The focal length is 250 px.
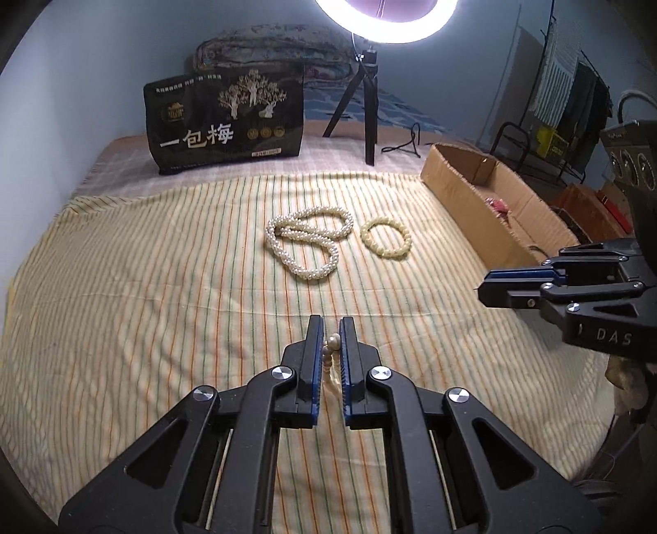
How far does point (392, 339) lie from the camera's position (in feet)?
0.62

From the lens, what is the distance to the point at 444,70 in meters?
1.35

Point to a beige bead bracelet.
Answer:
(331, 349)

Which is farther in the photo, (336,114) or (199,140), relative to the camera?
(336,114)

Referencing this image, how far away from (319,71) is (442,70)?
1137 mm

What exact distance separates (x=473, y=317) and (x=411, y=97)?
1.87 meters

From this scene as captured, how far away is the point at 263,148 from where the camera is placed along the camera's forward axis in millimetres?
350

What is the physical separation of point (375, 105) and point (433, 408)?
0.42 meters

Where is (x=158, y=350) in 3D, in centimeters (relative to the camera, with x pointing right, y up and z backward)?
(-12.9, -6.9, -15.1)

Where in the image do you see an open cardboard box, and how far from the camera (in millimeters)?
(460, 193), 279 millimeters

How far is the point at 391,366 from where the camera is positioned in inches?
6.83

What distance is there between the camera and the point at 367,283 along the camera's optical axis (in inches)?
8.77

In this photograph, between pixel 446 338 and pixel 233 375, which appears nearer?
pixel 233 375

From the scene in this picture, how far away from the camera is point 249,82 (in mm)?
277

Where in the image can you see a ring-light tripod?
(370, 107)

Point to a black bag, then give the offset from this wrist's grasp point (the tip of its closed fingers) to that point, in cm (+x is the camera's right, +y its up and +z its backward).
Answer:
(224, 119), offset (-14.9, 23.4, -17.1)

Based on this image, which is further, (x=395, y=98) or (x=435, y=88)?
(x=435, y=88)

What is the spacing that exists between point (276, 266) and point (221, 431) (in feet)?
0.56

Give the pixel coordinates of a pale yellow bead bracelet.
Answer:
(386, 238)

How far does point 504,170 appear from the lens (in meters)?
0.36

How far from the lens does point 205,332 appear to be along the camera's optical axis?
0.17 meters

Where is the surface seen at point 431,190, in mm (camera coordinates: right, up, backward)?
(158, 105, -357)

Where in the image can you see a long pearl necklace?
[308, 242]
